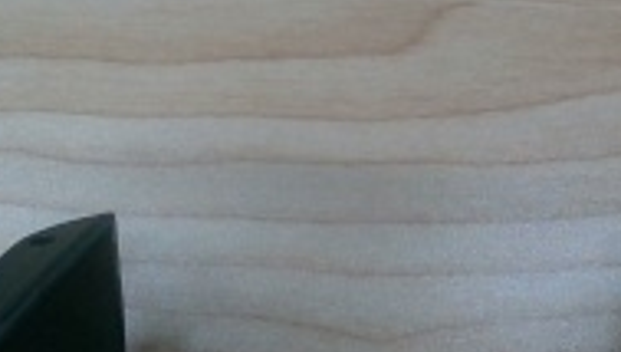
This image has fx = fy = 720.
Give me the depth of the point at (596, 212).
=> 11.7 cm
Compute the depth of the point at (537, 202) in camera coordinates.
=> 11.8 cm
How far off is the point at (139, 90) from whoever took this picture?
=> 13.3 cm
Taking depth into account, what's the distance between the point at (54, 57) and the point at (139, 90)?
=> 1.9 cm
